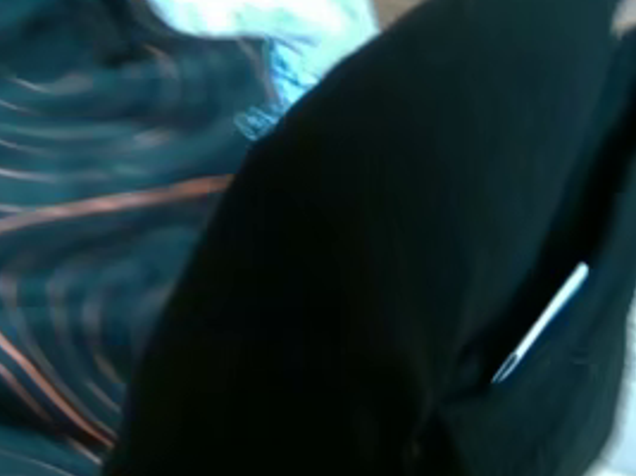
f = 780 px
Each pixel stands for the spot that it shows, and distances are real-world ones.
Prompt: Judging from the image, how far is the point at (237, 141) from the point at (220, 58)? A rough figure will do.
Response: Around 3 centimetres

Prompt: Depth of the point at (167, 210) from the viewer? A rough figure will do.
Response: Around 24 centimetres

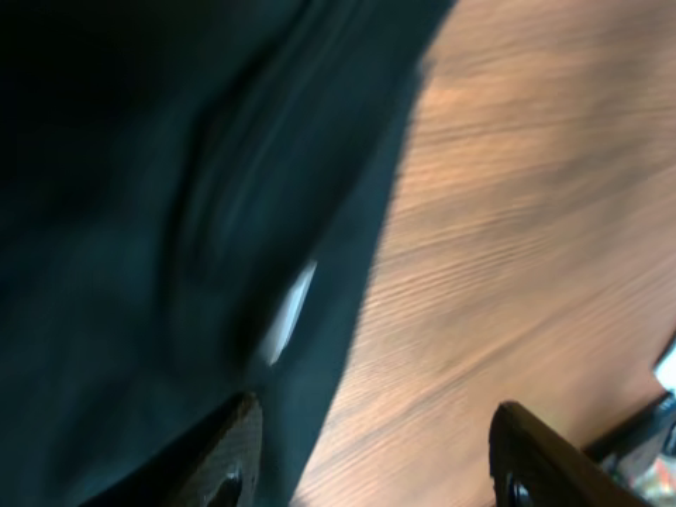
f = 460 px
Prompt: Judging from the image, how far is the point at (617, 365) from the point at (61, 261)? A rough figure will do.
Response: Around 40 centimetres

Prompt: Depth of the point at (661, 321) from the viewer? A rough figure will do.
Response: Around 37 centimetres

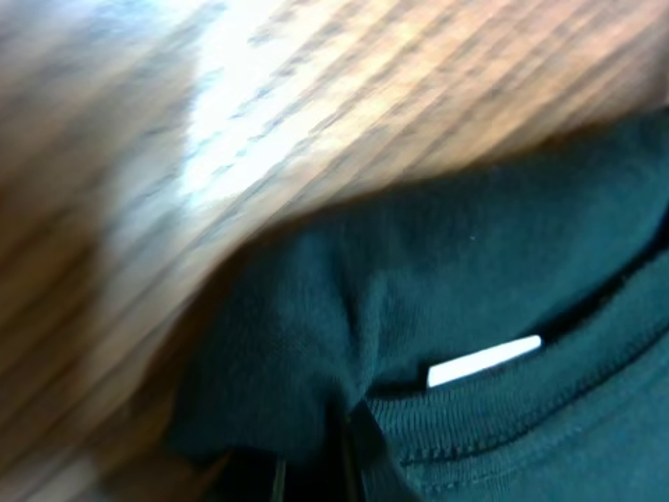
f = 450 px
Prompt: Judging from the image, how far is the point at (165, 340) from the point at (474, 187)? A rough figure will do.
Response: Around 8 centimetres

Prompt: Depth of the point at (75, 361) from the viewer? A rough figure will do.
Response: Around 8 centimetres

